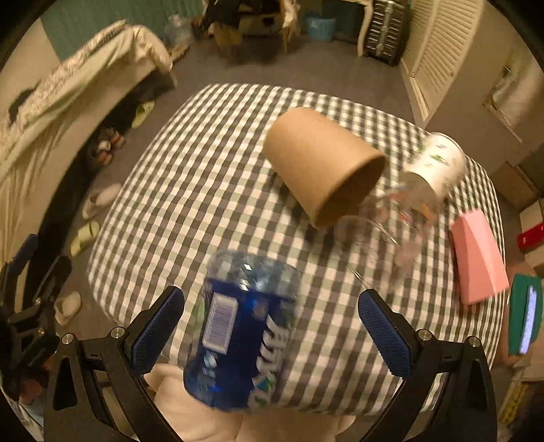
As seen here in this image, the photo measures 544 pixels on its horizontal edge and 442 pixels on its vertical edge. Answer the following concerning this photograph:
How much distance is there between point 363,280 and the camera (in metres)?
0.18

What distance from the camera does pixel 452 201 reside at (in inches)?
8.14

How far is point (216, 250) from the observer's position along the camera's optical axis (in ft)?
0.65

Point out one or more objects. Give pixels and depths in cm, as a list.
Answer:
- grey-checked tablecloth (190, 190): 22.5 cm

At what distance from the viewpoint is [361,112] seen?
0.858 feet

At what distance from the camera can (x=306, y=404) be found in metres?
0.14

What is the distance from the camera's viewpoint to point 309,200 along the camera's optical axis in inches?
6.02

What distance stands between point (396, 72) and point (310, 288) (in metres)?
2.10

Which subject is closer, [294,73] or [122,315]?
[122,315]

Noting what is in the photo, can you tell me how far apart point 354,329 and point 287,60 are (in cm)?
177.3

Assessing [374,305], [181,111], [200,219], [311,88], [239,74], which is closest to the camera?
[374,305]

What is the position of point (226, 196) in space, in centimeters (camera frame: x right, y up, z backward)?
(-4.9, 3.5, -22.0)

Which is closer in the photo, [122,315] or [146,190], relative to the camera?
[122,315]

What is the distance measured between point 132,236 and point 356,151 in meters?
0.24

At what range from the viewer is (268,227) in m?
0.20

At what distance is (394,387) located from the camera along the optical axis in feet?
0.45

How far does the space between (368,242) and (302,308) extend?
9.2cm

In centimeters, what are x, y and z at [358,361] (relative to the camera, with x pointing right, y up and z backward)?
(7.9, -12.2, -15.3)
